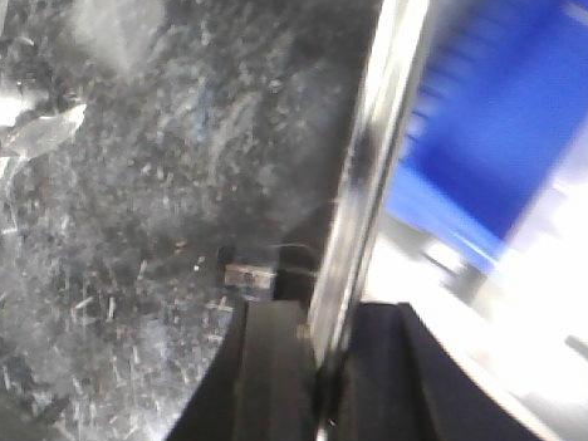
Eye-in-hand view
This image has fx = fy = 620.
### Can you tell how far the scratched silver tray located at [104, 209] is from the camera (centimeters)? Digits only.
15.4

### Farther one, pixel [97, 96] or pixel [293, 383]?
pixel [97, 96]

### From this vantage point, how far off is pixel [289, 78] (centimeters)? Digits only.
14.2

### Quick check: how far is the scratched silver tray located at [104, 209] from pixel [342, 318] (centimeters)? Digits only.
7.6

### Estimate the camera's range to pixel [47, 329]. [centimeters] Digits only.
16.1

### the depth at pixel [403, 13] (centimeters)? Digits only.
13.6

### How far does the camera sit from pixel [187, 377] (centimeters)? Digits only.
15.8

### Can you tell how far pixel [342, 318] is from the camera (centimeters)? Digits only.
10.4

